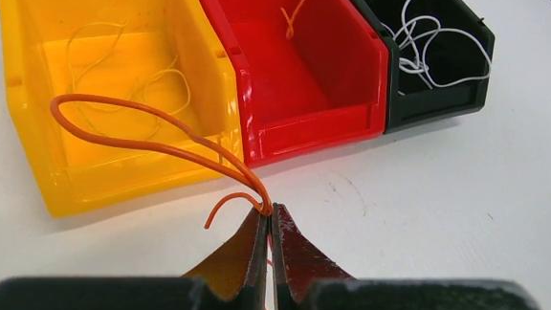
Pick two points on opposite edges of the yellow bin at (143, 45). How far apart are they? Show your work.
Physical size ≈ 12.0 cm
Opposite edges: (6, 81), (226, 57)
Size in pixels = √((226 - 6)² + (81 - 57)²) = 221 px
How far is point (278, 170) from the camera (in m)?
0.292
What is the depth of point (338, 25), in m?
0.302
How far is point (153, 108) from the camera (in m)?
0.289
